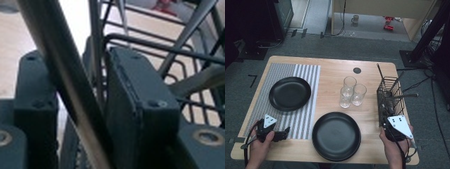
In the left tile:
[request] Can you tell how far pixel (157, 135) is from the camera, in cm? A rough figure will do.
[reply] Roughly 8 cm.
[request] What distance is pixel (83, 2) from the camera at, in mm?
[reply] Roughly 516 mm.
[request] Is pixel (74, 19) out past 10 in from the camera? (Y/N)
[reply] Y.
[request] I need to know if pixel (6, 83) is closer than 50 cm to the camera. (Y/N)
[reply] Y.
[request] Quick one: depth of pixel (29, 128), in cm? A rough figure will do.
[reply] Roughly 7 cm.
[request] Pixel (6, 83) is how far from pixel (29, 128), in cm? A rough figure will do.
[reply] Roughly 28 cm.
